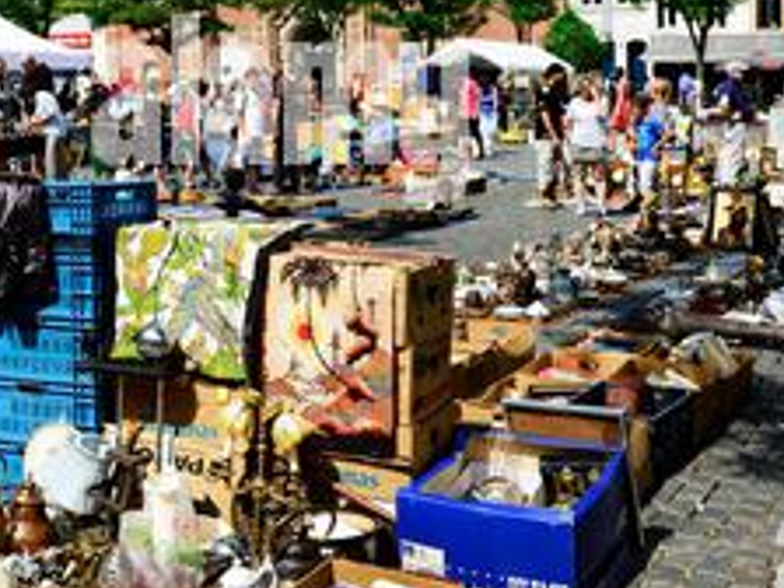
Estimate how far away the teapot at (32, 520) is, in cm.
542.6
